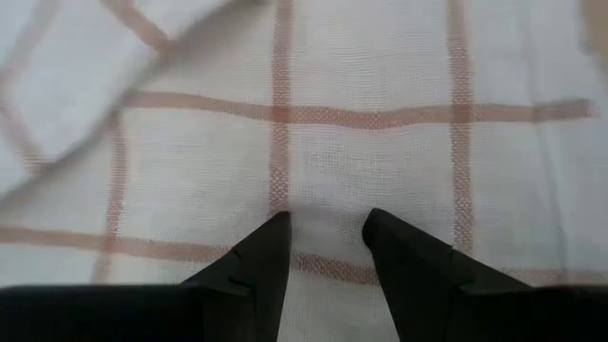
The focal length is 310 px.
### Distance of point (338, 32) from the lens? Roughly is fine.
About 12 cm.

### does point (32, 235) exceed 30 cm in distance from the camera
No.

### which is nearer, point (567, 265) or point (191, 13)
Point (567, 265).

